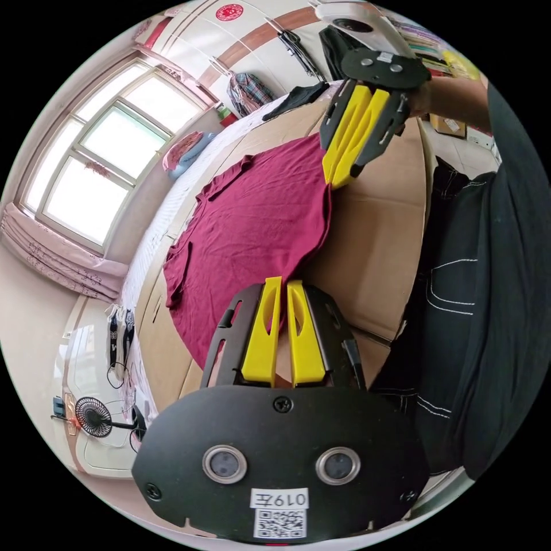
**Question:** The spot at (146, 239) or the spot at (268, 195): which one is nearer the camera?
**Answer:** the spot at (268, 195)

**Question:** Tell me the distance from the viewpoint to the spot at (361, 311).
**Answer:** about 0.196 meters

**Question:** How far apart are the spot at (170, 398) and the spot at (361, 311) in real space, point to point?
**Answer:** about 0.570 meters

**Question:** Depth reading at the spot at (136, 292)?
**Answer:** about 1.094 meters

